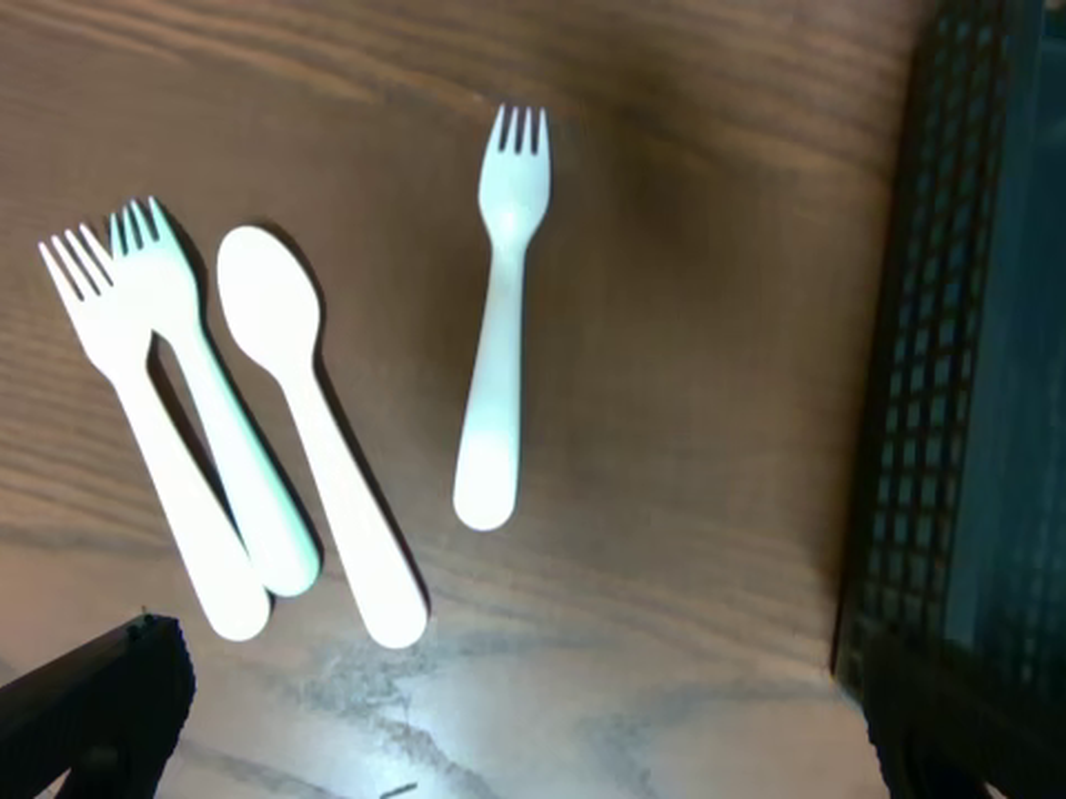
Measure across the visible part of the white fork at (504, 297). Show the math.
Actual span ~ 16.1 cm
Opposite edges: (485, 530), (521, 109)
Span in pixels = sqrt((521 - 485)**2 + (530 - 109)**2) = 423 px
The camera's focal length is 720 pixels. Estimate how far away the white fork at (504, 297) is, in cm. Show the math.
Depth = focal length * actual span / span in pixels = 720 * 16.1 / 423 = 27.4 cm
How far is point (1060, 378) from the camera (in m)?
0.268
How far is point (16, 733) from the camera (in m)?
0.067
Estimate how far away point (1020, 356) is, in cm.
26.8
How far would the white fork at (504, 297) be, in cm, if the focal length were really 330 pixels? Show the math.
Depth = focal length * actual span / span in pixels = 330 * 16.1 / 423 = 12.6 cm
